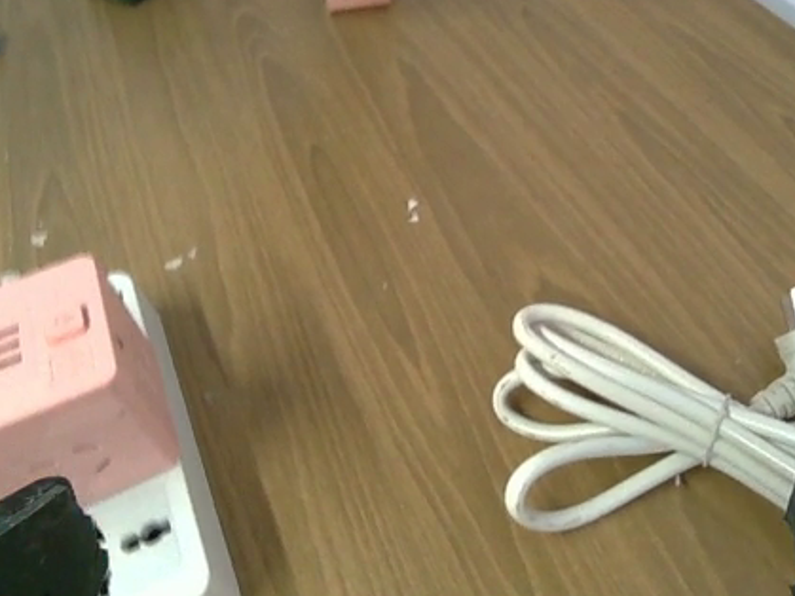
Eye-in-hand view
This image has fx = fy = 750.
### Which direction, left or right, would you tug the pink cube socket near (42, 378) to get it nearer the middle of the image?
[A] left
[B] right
B

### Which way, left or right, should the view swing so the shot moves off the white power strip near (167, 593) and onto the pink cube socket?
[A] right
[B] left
B

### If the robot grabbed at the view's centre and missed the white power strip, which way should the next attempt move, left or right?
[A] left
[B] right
A

